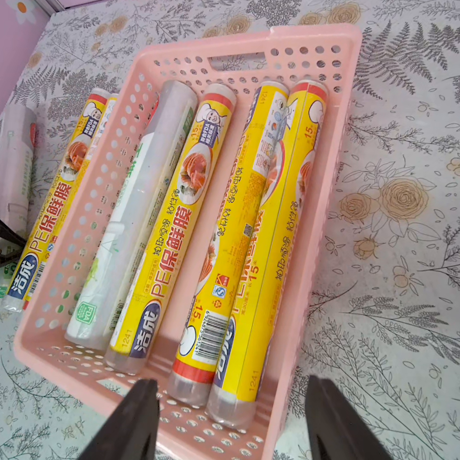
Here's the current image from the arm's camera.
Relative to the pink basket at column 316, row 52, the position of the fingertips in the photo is lower.
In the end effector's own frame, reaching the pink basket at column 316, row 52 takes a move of 0.079 metres to the right, 0.097 metres up and 0.257 metres forward.
